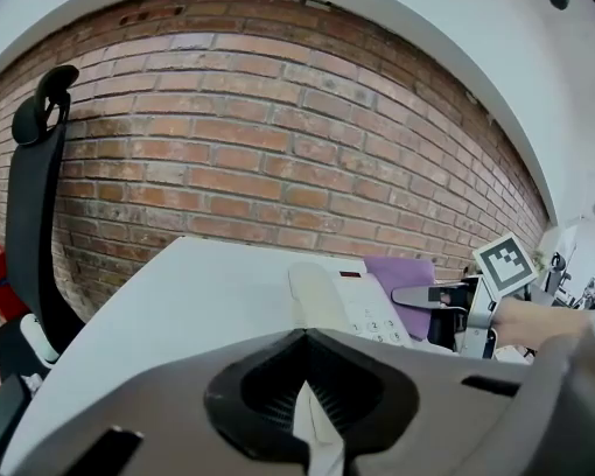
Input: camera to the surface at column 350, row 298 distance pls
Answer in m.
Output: 0.229 metres
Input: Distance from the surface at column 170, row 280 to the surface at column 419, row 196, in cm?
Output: 69.1 centimetres
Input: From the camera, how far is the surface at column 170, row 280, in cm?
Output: 26.4 centimetres
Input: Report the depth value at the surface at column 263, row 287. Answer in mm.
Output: 314 millimetres
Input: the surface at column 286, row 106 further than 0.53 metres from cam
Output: nope
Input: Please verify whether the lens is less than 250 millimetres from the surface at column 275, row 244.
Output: nope
